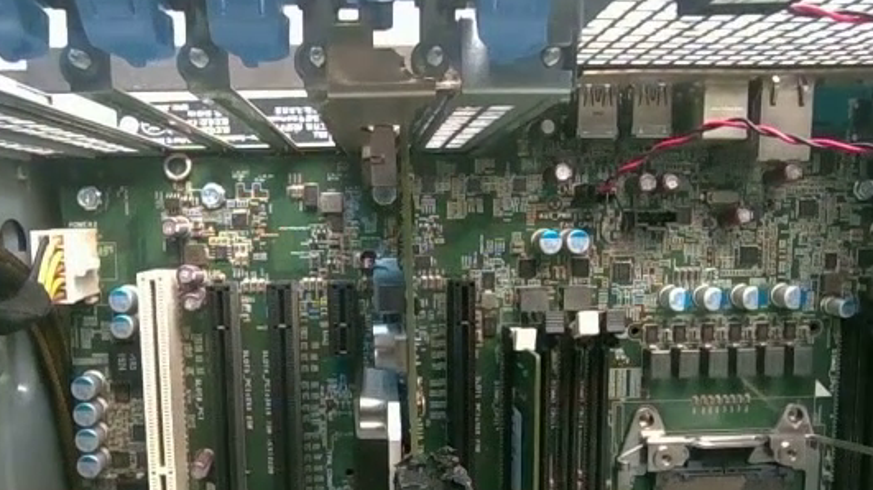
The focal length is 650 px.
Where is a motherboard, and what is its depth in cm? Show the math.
Location: (617, 342)
Endpoints: (73, 343), (837, 363)
Size in pixels = sqrt((837 - 73)**2 + (363 - 343)**2) = 764 px
True size ~ 27.4 cm
Depth = focal length * true size / size in pixels = 650 * 27.4 / 764 = 23.3 cm
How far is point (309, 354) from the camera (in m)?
0.228
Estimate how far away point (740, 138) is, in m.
0.197
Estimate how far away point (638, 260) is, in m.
0.228
